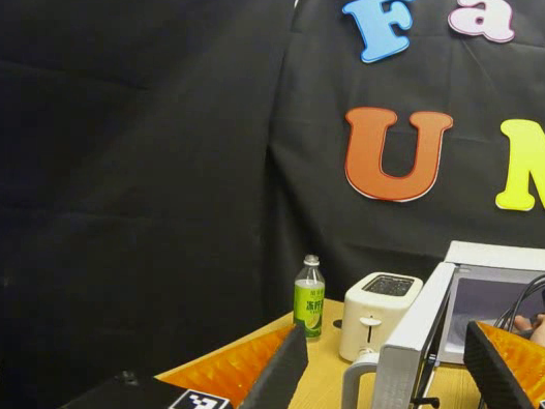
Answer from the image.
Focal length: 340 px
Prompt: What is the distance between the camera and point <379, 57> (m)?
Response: Close to 0.917 meters.

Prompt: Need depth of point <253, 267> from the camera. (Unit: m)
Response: Roughly 1.025 meters from the viewpoint.

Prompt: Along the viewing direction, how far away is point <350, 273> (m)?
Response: Roughly 0.913 meters.

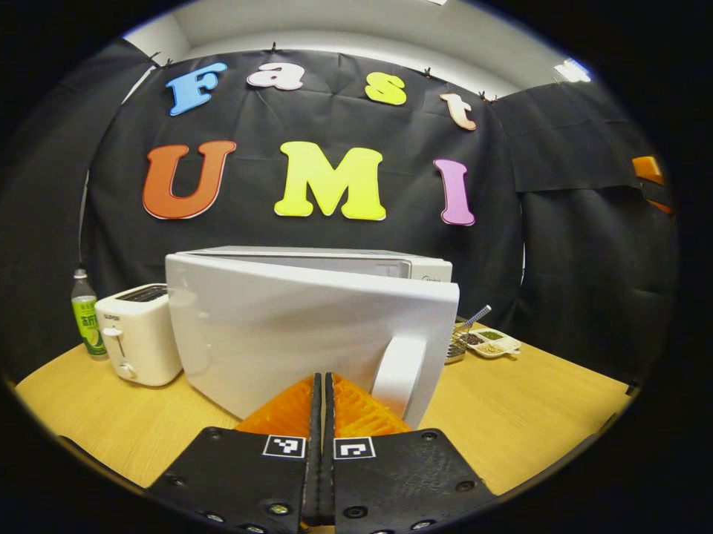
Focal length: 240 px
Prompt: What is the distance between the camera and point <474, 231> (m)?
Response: Close to 0.880 meters.

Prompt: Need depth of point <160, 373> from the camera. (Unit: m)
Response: Roughly 0.240 meters from the viewpoint.

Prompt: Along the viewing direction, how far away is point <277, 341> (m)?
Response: Roughly 0.170 meters.

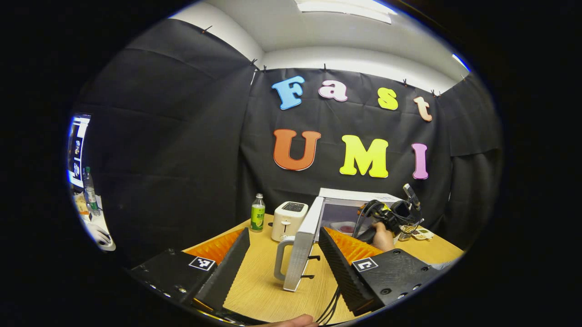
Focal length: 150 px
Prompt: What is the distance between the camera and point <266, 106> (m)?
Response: Close to 1.011 meters.

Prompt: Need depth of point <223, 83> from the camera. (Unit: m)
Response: Roughly 0.771 meters from the viewpoint.

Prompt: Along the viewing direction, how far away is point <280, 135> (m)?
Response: Roughly 0.973 meters.

